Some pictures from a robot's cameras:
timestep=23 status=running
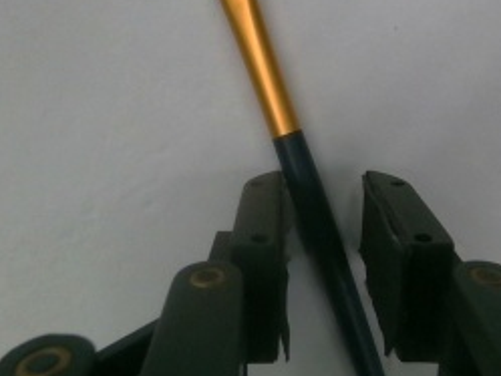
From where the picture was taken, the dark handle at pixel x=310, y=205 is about eleven centimetres away.
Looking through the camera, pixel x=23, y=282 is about eleven centimetres away.
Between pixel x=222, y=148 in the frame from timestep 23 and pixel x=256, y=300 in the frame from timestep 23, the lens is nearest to pixel x=256, y=300 in the frame from timestep 23.
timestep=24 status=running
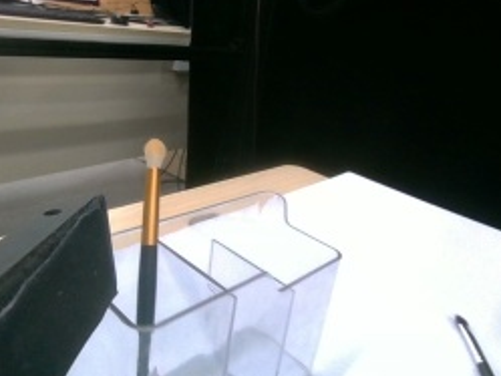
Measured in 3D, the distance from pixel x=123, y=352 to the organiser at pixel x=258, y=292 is six centimetres.
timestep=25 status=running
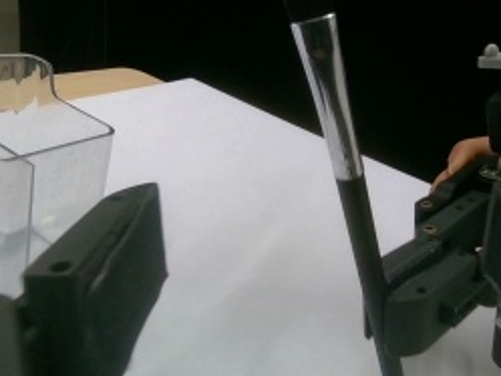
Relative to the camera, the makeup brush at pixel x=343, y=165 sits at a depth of eleven centimetres.
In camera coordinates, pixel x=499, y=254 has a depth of nine centimetres.
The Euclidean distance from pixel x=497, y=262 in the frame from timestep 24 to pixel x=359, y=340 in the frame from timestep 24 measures twenty-three centimetres.
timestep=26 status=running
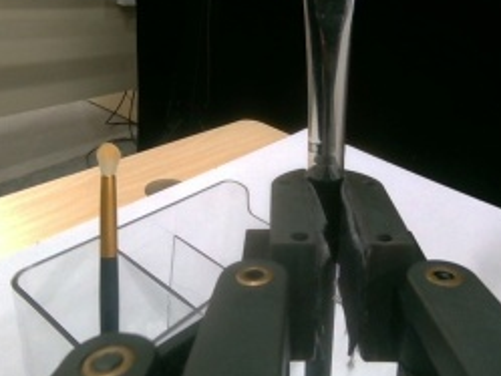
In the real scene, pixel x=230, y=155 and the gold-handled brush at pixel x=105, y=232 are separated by thirty-eight centimetres, point to point.
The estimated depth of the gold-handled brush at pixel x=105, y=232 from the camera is nineteen centimetres.
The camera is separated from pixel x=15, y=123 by one hundred eighty centimetres.
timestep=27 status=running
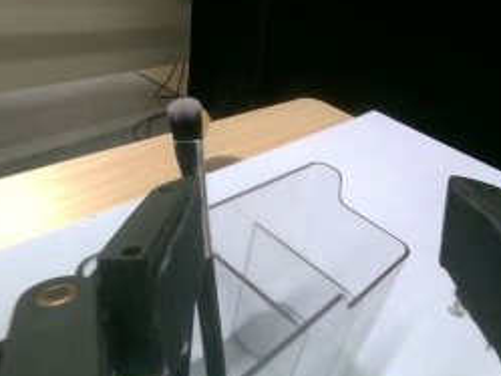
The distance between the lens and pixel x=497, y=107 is one hundred centimetres.
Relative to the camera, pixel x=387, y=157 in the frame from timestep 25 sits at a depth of one hundred eleven centimetres.
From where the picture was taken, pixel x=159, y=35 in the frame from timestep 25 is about one hundred thirty-two centimetres away.
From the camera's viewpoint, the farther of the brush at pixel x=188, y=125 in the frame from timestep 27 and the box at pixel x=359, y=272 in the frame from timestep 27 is the box.
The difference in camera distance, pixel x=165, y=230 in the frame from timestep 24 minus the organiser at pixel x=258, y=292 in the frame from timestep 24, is three centimetres.
